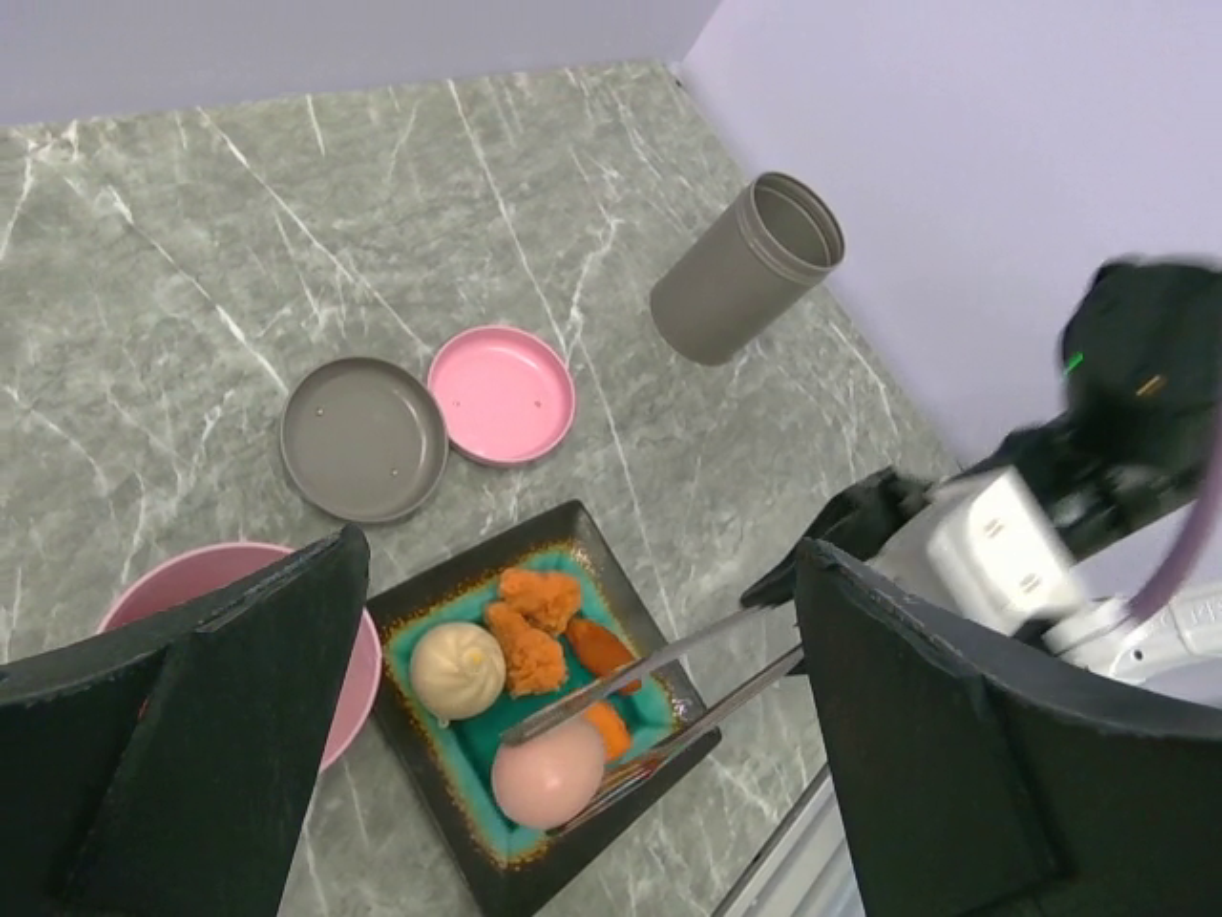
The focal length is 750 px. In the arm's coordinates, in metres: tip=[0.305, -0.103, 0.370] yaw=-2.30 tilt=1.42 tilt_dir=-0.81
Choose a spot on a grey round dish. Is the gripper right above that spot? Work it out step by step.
Grey round dish: pixel (363, 425)
Spot straight below the gripper: (362, 723)
Error right in the image ≈ -0.010 m
Error up in the image ≈ 0.217 m
Image right, in the arm's axes = (cos(yaw), sin(yaw)) = (cos(-2.30), sin(-2.30)) = (-0.666, -0.746)
Image up, in the arm's axes = (-sin(yaw), cos(yaw)) = (0.746, -0.666)
Move = error right * image right + error up * image up = -0.010 * (-0.666, -0.746) + 0.217 * (0.746, -0.666) = (0.169, -0.137) m
Goal = tip + move = (0.305, -0.103) + (0.169, -0.137) = (0.474, -0.240) m
Length of the move = sqrt(0.169^2 + (-0.137)^2) = 0.218 m
Lined up (within 0.02 m)? 0.218 >= 0.02, so no
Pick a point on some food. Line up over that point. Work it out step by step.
Food: pixel (537, 669)
Spot straight below the gripper: (362, 723)
Error right in the image ≈ 0.122 m
Error up in the image ≈ 0.063 m
Image right, in the arm's axes = (cos(yaw), sin(yaw)) = (cos(-2.30), sin(-2.30)) = (-0.666, -0.746)
Image up, in the arm's axes = (-sin(yaw), cos(yaw)) = (0.746, -0.666)
Move = error right * image right + error up * image up = 0.122 * (-0.666, -0.746) + 0.063 * (0.746, -0.666) = (-0.034, -0.133) m
Goal = tip + move = (0.305, -0.103) + (-0.034, -0.133) = (0.271, -0.236) m
Length of the move = sqrt((-0.034)^2 + (-0.133)^2) = 0.137 m
Lined up before moving (within 0.02 m)? 0.137 >= 0.02, so no
